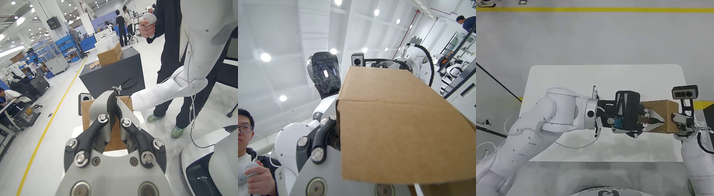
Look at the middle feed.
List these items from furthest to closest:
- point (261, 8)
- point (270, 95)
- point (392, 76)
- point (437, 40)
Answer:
point (437, 40) → point (270, 95) → point (261, 8) → point (392, 76)

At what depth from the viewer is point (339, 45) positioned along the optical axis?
4011 millimetres

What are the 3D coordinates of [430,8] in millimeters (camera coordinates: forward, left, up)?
(4055, -4165, 4626)

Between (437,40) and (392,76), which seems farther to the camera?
(437,40)

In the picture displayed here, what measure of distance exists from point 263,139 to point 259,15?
499.0 centimetres

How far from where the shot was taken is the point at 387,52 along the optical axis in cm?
560.1

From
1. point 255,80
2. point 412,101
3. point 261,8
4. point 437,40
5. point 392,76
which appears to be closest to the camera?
point 412,101

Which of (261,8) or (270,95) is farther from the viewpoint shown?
(270,95)

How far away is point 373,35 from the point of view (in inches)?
172.80

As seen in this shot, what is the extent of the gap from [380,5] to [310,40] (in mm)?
3554

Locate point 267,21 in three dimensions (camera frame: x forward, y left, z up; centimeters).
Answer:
(249.0, 259.9, 230.1)

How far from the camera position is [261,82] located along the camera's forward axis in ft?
10.407

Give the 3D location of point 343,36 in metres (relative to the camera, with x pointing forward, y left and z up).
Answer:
(3.749, 0.370, 2.542)

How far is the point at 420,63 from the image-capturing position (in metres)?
0.230

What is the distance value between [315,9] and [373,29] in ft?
8.841

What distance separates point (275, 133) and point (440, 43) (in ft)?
32.548

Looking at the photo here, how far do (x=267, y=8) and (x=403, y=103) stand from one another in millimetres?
4300

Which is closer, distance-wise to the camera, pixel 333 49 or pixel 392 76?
pixel 392 76

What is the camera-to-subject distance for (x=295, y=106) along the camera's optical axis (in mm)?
4440

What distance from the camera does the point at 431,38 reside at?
4607 millimetres

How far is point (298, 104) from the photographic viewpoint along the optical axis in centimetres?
445.6

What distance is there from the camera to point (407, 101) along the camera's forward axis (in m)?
0.064

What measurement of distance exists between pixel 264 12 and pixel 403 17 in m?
6.202
